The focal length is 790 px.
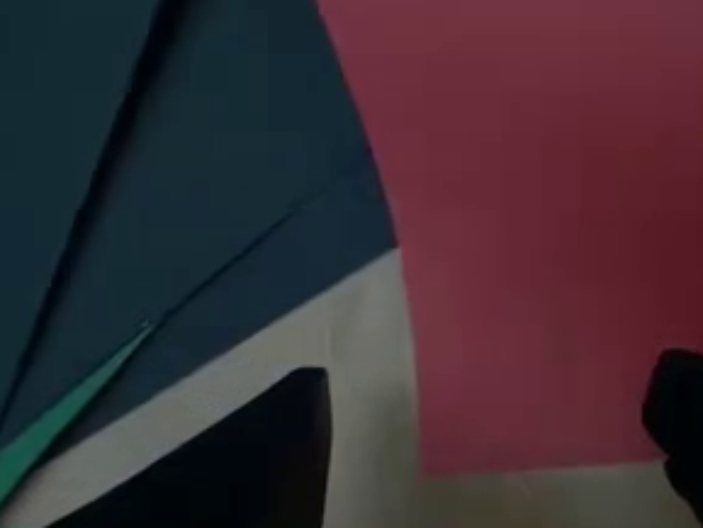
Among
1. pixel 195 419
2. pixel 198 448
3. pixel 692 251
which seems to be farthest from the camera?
pixel 195 419

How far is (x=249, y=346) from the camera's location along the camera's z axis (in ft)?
0.44

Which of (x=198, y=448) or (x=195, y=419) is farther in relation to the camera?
(x=195, y=419)

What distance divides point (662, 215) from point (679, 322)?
1.5 cm

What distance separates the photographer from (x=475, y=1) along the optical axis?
0.13 m

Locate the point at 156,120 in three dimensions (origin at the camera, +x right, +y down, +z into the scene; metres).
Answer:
(-0.037, -0.027, 0.153)

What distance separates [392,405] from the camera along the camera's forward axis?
0.12 metres

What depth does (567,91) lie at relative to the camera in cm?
11.8

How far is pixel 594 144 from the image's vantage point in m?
0.11

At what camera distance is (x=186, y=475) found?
0.07 metres

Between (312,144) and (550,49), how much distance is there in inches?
1.69

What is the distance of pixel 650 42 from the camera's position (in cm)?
11.4

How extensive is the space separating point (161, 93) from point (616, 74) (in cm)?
8.5

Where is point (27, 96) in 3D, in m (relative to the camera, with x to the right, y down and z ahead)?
(-0.067, -0.035, 0.170)

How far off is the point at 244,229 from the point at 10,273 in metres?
0.05

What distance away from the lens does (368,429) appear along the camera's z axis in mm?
122

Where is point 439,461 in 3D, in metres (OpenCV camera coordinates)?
(0.013, 0.029, 0.116)

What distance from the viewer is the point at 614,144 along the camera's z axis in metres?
0.11

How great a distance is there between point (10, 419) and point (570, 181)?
0.11m

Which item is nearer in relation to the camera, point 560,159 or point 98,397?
point 560,159

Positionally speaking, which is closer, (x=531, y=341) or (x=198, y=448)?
(x=198, y=448)

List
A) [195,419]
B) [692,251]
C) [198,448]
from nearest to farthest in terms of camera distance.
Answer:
[198,448] < [692,251] < [195,419]
